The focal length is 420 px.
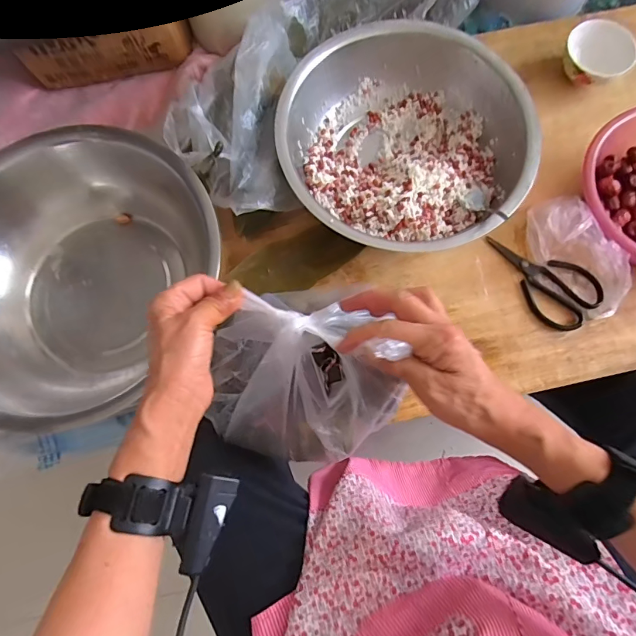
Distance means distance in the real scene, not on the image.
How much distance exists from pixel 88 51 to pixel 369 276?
539 millimetres

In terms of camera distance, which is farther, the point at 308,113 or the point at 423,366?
the point at 308,113

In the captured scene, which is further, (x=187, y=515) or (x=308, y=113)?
(x=308, y=113)

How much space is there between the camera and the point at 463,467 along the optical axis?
0.56 m

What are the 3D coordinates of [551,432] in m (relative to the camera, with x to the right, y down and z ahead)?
(0.160, 0.078, 0.288)

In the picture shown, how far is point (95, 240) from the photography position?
24.51 inches

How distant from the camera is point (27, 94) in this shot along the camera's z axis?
0.68 m

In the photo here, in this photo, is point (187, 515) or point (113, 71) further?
point (113, 71)

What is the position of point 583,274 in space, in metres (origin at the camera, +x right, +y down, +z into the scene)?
(0.348, -0.057, 0.553)

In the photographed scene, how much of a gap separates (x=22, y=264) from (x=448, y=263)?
59.4 centimetres

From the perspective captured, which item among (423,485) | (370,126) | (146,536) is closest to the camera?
(146,536)

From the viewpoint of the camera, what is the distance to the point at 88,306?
0.62 metres

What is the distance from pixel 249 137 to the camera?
20.64 inches

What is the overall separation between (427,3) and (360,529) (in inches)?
27.02

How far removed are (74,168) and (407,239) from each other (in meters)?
0.39

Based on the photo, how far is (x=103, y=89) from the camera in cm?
68.8

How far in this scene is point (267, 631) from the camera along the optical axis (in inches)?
14.30

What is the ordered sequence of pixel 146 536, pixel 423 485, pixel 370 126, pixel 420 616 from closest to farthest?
pixel 146 536, pixel 420 616, pixel 423 485, pixel 370 126

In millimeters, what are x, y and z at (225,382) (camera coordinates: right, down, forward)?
(-105, 73, 480)

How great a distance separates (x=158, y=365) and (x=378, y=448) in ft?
1.64

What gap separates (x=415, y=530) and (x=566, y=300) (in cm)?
35.3

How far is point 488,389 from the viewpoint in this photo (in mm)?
300

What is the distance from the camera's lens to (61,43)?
612 mm
